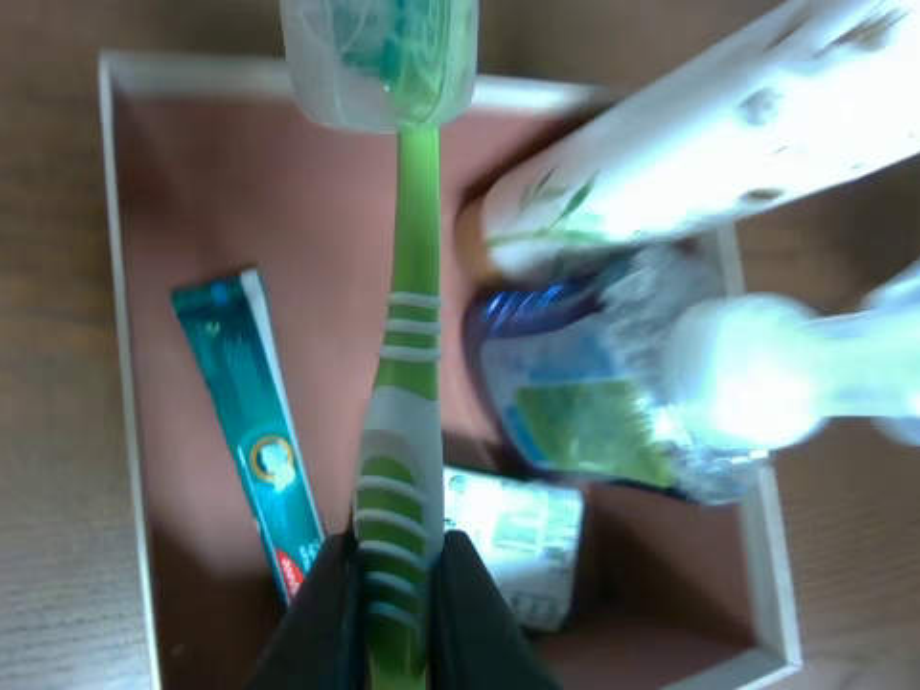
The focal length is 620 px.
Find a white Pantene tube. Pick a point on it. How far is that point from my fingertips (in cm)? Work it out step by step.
Where the fingertips would meet: at (377, 566), depth ~ 9.5 cm
White Pantene tube: at (850, 79), depth ~ 12.3 cm
Ahead = object depth - fingertip depth = 12.3 - 9.5 = 2.8 cm
Right of the fingertips ~ 9.4 cm
Down from the fingertips ~ -8.7 cm
Total distance = sqrt(ahead**2 + right**2 + down**2) = sqrt(2.8**2 + 9.4**2 + (-8.7)**2) = 13.1 cm
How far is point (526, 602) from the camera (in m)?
0.239
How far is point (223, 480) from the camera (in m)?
0.230
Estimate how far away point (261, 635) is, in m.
0.229
